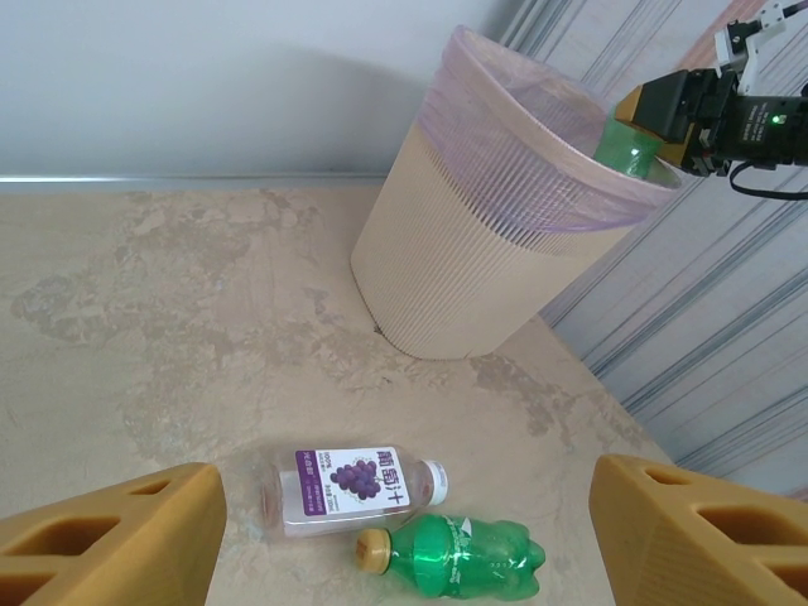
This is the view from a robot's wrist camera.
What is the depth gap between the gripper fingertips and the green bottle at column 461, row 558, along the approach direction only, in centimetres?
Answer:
The green bottle at column 461, row 558: 18.0 centimetres.
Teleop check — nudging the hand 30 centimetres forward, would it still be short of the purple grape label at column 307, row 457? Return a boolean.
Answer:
False
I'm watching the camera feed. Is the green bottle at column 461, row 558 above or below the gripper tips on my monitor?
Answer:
The green bottle at column 461, row 558 appears below the gripper tips in the photo.
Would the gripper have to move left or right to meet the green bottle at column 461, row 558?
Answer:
Confirmed: right.
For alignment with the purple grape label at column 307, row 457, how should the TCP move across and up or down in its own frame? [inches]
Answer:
In the end effector's frame, pointing the fingers straight at the purple grape label at column 307, row 457 calls for a shift of 2.9 inches left and 8.3 inches down.
